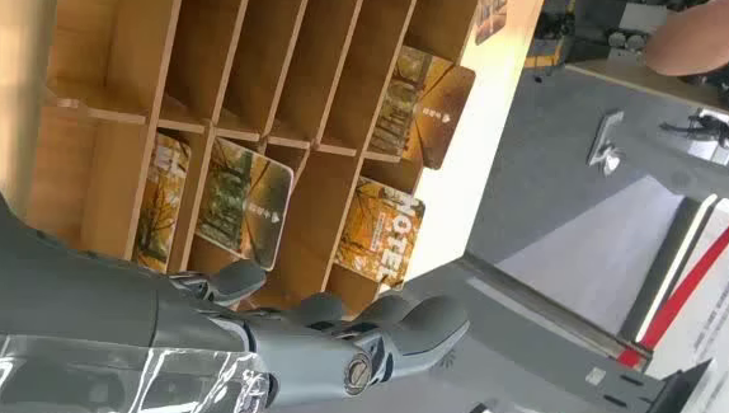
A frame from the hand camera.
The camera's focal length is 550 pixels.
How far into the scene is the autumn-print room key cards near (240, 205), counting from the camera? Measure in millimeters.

274 mm

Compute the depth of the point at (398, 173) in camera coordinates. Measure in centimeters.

31.2 cm

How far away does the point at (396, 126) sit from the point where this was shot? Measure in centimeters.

30.2 cm

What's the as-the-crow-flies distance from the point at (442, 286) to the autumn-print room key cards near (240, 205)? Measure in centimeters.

146.8 cm

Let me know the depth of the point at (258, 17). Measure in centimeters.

27.2 cm

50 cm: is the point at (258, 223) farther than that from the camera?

No

